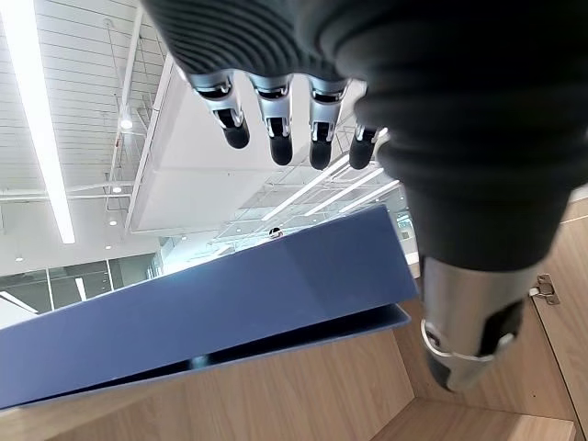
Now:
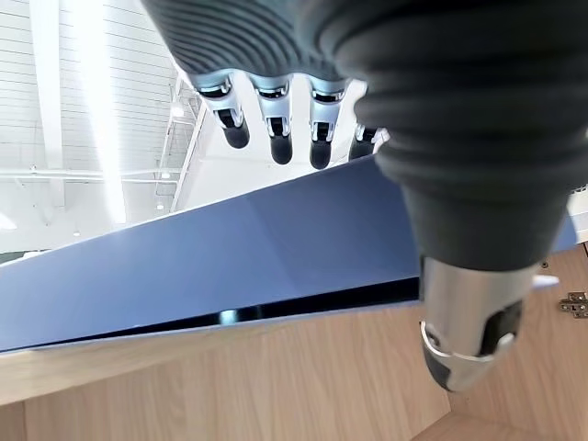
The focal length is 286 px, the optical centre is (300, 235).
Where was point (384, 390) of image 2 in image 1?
[353, 388]
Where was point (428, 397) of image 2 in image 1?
[393, 388]
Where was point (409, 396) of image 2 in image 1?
[376, 389]
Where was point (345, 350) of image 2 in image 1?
[314, 354]
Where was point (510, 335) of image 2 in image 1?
on the gripper
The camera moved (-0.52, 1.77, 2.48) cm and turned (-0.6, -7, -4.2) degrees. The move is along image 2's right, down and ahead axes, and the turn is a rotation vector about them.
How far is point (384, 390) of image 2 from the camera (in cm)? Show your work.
In image 1: (353, 388)
Lens distortion: small
With the camera's turn undone = (353, 388) rotated by (0.6, 7, 4.2) degrees = (378, 393)
Disparity in x = 378 − 384 = -6 px, too small to triangulate
Depth ≈ 57.7 cm
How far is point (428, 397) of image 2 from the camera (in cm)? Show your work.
In image 1: (393, 388)
Lens distortion: small
With the camera's turn undone = (393, 388) rotated by (0.6, 7, 4.2) degrees = (421, 399)
Disparity in x = 421 − 428 = -7 px, too small to triangulate
Depth ≈ 63.1 cm
